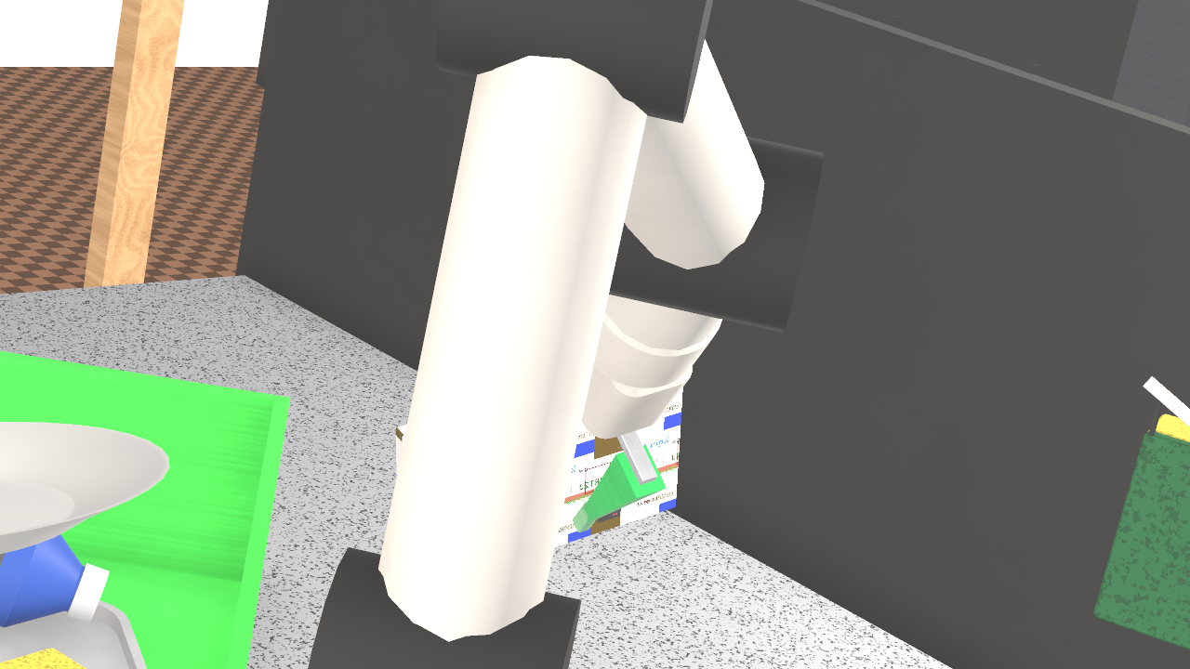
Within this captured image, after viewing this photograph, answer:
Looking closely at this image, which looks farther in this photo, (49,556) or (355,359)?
(355,359)

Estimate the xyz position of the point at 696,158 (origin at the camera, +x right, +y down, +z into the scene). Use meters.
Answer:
(0.043, -0.074, 0.982)

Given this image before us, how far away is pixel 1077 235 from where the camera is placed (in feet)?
4.57

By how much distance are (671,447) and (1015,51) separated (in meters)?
3.46

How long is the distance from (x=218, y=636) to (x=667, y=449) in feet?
0.93

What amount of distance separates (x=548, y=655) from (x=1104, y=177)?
24.15 inches

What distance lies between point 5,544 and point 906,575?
0.63 m

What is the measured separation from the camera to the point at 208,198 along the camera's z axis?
5432mm

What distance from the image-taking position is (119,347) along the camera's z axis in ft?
5.71

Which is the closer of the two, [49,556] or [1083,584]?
[49,556]

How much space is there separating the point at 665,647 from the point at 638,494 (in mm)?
214

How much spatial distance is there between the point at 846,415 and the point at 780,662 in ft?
0.59

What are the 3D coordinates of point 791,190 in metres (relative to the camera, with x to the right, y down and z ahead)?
(0.091, -0.066, 1.083)

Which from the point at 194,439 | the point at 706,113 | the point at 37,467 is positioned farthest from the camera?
the point at 194,439

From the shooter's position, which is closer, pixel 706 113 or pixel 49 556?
pixel 706 113

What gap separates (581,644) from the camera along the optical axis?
55.50 inches

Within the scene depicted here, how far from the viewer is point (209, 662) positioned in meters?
1.29

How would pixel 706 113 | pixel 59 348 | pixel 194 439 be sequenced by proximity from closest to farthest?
pixel 706 113 → pixel 194 439 → pixel 59 348

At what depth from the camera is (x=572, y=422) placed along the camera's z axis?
0.90m

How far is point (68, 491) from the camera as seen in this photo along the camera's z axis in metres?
1.20

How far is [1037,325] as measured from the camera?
141.7 cm

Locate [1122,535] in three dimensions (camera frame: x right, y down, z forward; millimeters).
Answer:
(237, 91, 1054)

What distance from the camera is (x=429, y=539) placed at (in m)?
0.90
